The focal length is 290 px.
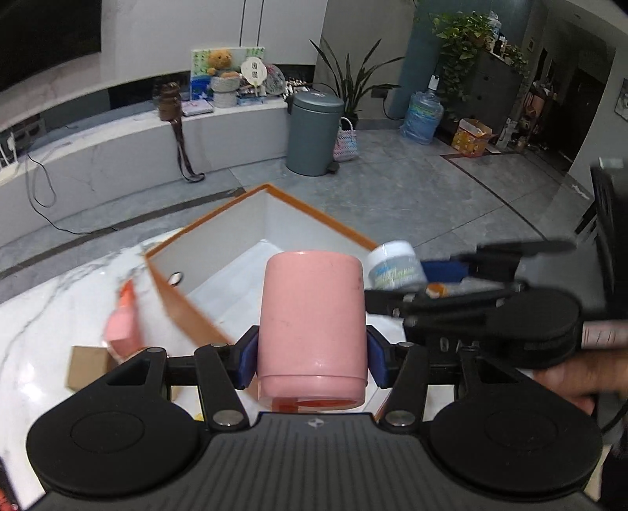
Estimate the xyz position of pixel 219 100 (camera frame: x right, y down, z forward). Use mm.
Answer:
(-475, -788, 1220)

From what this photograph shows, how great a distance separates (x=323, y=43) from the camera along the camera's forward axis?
137.3cm

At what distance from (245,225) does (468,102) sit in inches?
96.09

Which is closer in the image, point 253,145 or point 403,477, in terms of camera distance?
point 403,477

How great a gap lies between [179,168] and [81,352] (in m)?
1.186

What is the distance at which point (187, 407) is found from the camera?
0.291 m

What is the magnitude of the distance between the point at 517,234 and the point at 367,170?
1.006 m

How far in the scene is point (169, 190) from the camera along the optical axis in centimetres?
122.4

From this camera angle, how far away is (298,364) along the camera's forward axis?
11.1cm

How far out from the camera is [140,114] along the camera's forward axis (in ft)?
3.688

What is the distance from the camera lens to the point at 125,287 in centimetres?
34.8

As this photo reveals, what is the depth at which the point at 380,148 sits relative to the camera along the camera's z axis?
187.6cm

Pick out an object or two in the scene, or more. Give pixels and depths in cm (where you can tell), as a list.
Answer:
- marble table (47, 315)
- orange cap (127, 298): 34.4 cm
- pink cup (312, 326): 11.7 cm
- brown box (84, 368): 24.6 cm
- jar (395, 267): 18.0 cm
- orange box (188, 311): 26.9 cm

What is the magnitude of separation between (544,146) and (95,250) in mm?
5833

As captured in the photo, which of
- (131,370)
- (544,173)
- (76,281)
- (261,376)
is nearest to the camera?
(131,370)

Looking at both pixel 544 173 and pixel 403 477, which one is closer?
pixel 403 477

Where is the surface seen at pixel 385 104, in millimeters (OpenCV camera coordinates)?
(530, -1209, 1985)

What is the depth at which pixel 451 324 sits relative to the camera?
120 millimetres
